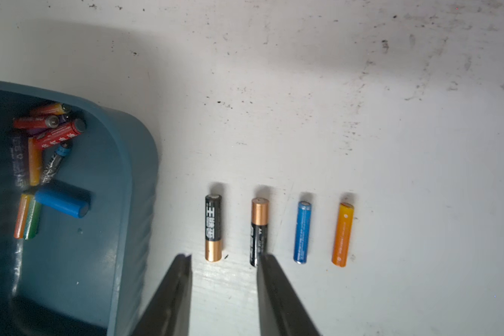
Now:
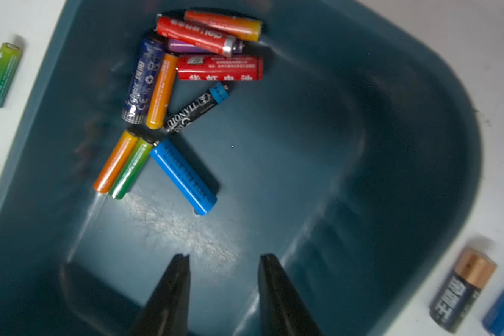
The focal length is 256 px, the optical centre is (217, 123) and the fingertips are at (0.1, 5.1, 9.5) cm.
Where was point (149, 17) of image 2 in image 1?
[7, 122]
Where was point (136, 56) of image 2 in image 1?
[7, 146]
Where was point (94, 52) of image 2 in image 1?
out of view
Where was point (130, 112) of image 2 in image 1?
[18, 180]
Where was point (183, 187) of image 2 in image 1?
[66, 209]
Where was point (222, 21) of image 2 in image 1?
[45, 108]
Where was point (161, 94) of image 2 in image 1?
[31, 162]
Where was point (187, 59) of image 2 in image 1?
[37, 136]
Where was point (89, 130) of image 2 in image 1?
out of view
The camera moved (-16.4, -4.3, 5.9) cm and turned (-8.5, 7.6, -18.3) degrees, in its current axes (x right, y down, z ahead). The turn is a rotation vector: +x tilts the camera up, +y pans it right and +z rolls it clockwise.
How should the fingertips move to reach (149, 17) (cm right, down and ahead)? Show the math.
Match in image 1: (7, 122)
Lens distortion: small
With the camera's turn undone = (7, 122) rotated by (8.5, -7.6, 18.3) degrees = (-46, -2)
Disparity in x = -46 - 149 = -195 px
Pixels from centre = -46 - 217 = -263 px
Depth = (focal length * move right - pixels from centre * move ahead) / disparity = (256 * (-16.4) - (-263) * 5.9) / (-195) = (-4198.4 - (-1551.7)) / (-195) = -2646.7 / (-195) = 13.6 cm
Right of the camera ≈ -3.6 cm
Down from the camera ≈ -5.3 cm
Offset = (right, down, depth) - fingertips = (-3.6, -5.3, 13.6) - (0.1, 5.1, 9.5) = (-3.7, -10.4, 4.1) cm
Between the fingers? no
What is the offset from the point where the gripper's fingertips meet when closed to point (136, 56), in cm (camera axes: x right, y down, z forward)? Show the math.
Match in image 1: (7, 146)
Lens distortion: small
With the camera's turn undone = (7, 146) rotated by (8.5, -7.6, 18.3) degrees = (-51, 26)
Disparity in x = -51 - 136 = -187 px
Pixels from centre = -51 - 217 = -268 px
Depth = (focal length * move right - pixels from centre * move ahead) / disparity = (256 * (-16.4) - (-268) * 5.9) / (-187) = (-4198.4 - (-1581.2)) / (-187) = -2617.2 / (-187) = 14.0 cm
Right of the camera ≈ -4.5 cm
Down from the camera ≈ -3.4 cm
Offset = (right, down, depth) - fingertips = (-4.5, -3.4, 14.0) - (0.1, 5.1, 9.5) = (-4.6, -8.5, 4.5) cm
Between the fingers? no
